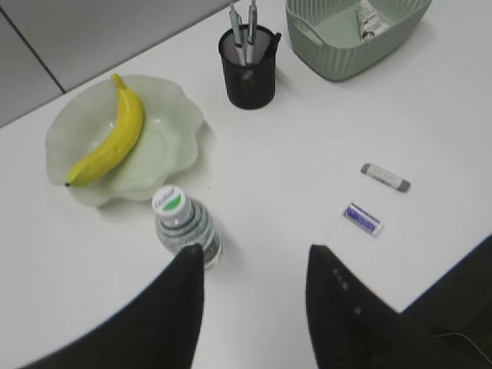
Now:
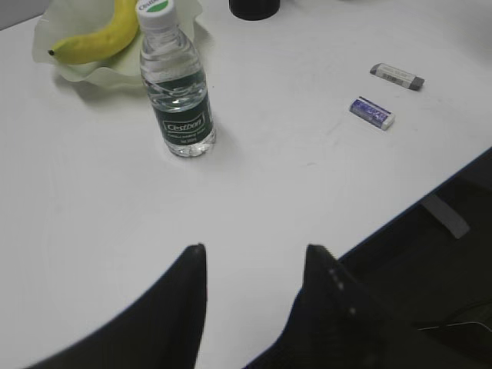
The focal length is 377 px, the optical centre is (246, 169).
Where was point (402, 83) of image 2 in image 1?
[390, 185]
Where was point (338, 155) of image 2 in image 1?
hidden
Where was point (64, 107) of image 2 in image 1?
[81, 216]
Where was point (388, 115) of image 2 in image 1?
[377, 225]
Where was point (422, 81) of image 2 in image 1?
[408, 184]
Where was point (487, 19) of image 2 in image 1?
[473, 104]
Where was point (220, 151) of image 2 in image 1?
[227, 264]
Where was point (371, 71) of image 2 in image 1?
[362, 171]
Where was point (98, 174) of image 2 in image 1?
[119, 292]
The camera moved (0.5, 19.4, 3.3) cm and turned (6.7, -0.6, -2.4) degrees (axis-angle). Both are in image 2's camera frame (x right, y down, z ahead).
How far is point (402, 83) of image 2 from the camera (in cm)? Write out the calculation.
Match in image 1: (390, 185)
Lens distortion: small
Corrected for the turn = (390, 185) rotated by (-6.7, 0.6, 2.4) degrees = (395, 236)
Disparity in y = 236 - 83 = 153 px
Pixels from centre = 236 - 169 = 67 px
Depth = (focal length × move down - pixels from centre × move ahead) / disparity = (377 × 19.4 - 67 × 3.3) / 153 = (7313.8 - 221.1) / 153 = 7092.7 / 153 = 46.4 cm
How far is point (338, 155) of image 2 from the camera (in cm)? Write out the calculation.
Match in image 1: hidden, so can't triangulate
Depth by eye ≈ 41.8 cm
